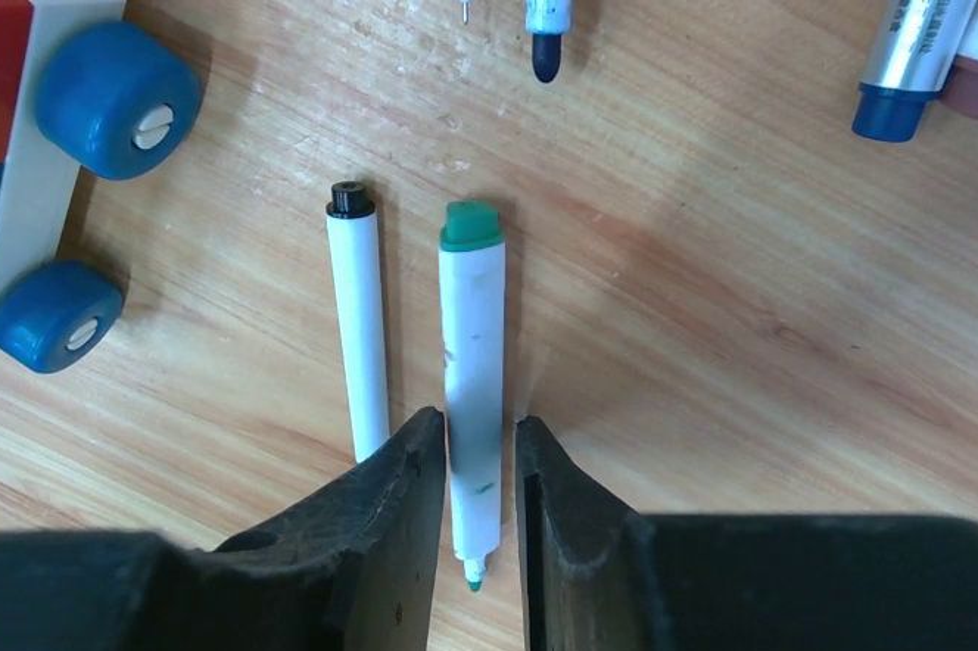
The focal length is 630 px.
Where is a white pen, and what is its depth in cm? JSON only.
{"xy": [472, 242], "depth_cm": 11.9}
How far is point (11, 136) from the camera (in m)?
0.11
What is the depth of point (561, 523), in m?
0.08
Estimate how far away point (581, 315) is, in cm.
13.2
